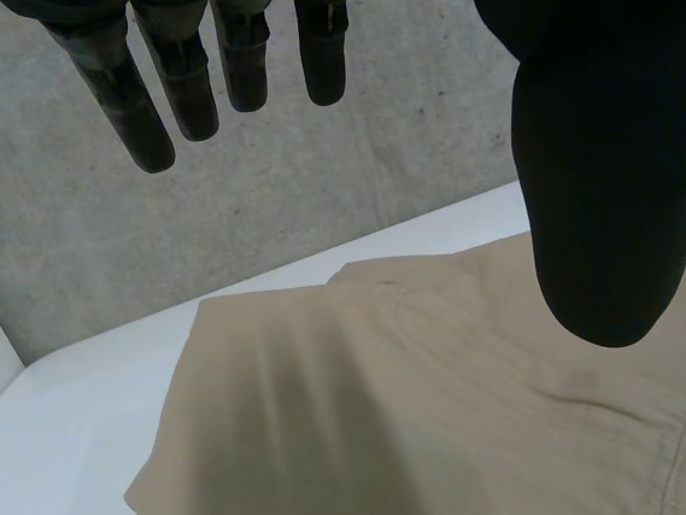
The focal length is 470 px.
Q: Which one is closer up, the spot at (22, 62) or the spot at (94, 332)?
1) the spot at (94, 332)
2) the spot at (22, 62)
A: 2
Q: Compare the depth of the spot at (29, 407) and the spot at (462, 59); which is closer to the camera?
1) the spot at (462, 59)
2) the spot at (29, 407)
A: 2
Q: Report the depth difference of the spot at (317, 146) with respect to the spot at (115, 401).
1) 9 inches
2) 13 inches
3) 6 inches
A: 1
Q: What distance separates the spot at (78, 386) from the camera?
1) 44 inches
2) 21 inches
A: 2
